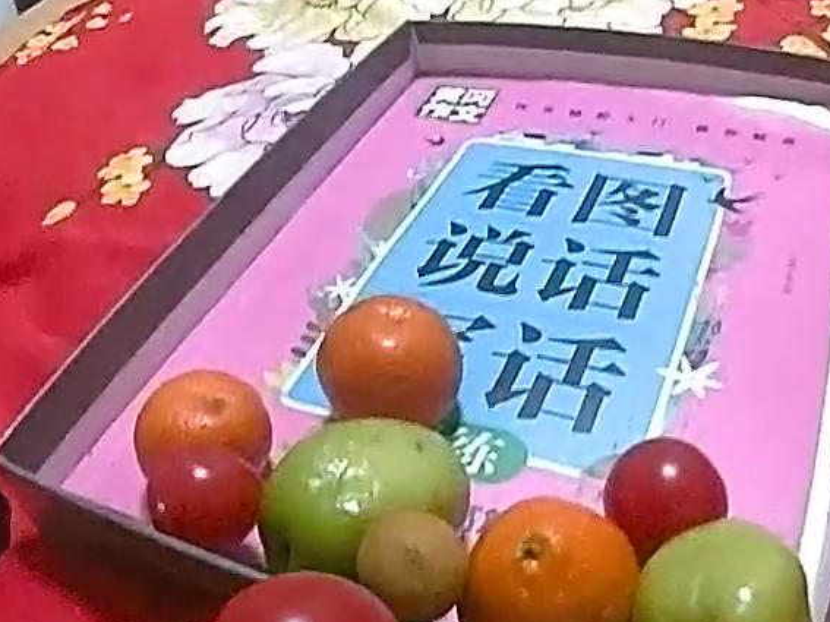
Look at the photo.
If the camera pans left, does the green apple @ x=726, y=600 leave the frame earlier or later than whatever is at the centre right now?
Earlier.
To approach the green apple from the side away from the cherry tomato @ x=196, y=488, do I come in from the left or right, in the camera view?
Right.
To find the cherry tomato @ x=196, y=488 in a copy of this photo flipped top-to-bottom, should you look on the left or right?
Left.
